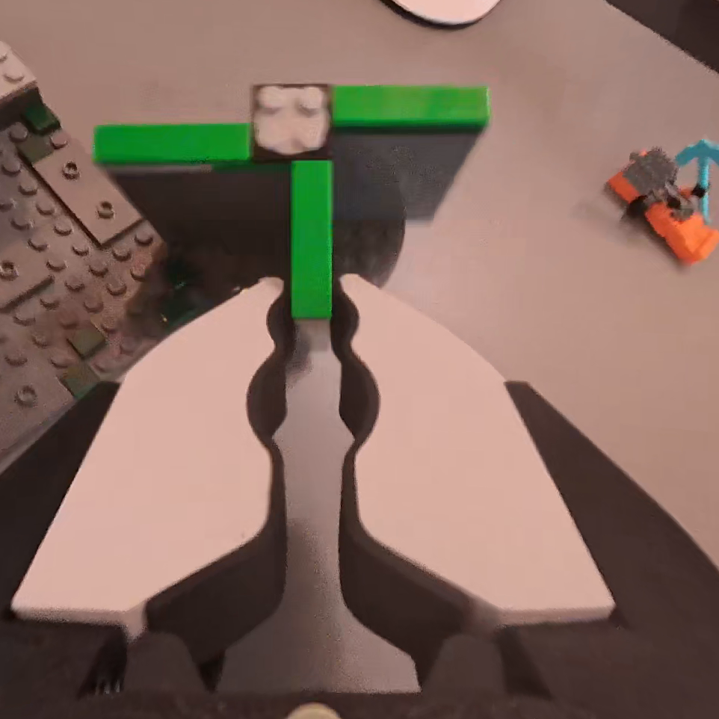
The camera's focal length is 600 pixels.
- the spot at x=5, y=396 z-depth: 6.1 in
- the spot at x=73, y=17 distance from the spot at x=517, y=659: 8.8 in
- the spot at x=139, y=380 distance from lens: 3.7 in
- camera depth of the spot at x=554, y=334: 8.5 in
- dist the spot at x=0, y=547 to the spot at x=554, y=334: 7.3 in
